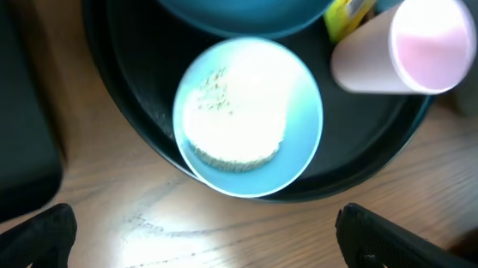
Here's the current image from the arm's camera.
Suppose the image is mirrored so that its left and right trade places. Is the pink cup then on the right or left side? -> left
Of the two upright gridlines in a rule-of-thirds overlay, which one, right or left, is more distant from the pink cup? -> left
